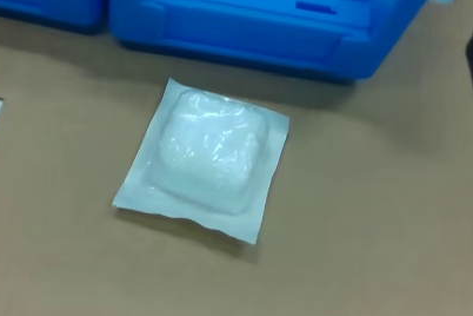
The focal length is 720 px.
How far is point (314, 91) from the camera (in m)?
0.414
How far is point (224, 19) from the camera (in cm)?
36.7
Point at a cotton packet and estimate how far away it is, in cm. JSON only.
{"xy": [206, 160], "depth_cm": 34.9}
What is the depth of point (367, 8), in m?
0.369
